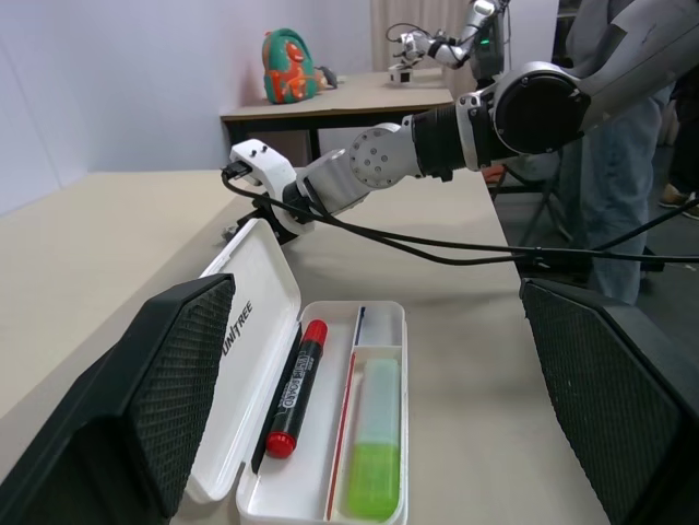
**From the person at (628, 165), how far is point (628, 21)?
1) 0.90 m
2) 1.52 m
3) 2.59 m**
1

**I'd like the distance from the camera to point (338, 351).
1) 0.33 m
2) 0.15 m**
1

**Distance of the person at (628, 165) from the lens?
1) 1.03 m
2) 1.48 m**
1

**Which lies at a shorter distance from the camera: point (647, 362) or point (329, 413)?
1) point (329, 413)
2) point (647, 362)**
2

